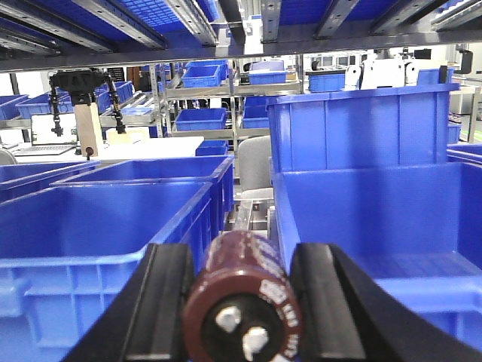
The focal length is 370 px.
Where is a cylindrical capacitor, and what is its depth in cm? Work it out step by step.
Pixel: (242, 316)
Edges: (190, 296), (294, 296)
Apparent size = 294 - 190 = 104 px
Actual size ≈ 2.6 cm
Depth = focal length · actual size / apparent size = 370 · 2.6 / 104 = 9.2 cm
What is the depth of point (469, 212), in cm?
62.1
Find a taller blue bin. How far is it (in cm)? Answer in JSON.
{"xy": [190, 165], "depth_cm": 115.4}
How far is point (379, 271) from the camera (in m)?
0.629
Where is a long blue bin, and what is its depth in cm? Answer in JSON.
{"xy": [74, 241], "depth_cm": 73.4}
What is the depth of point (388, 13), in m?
0.847
